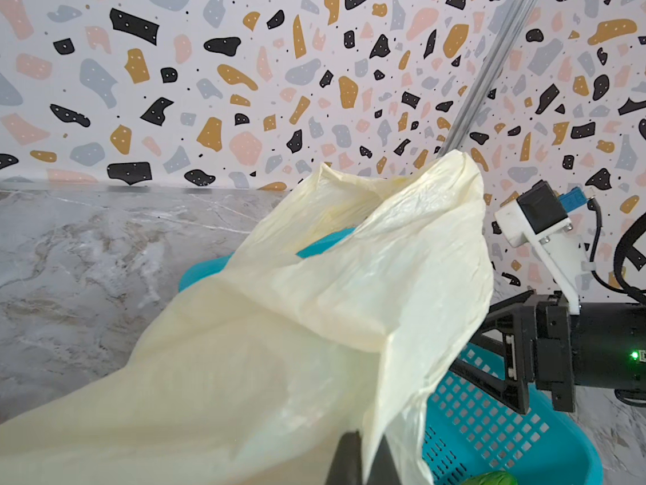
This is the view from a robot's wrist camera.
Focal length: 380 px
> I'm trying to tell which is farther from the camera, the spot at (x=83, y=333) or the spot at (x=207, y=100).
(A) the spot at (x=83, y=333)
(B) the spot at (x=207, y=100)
B
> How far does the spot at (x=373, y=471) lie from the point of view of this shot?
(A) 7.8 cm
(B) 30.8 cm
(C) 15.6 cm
A
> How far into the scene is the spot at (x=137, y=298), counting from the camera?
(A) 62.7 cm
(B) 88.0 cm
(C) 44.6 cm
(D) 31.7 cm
C
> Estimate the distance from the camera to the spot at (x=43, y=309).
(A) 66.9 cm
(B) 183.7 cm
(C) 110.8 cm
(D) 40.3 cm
D
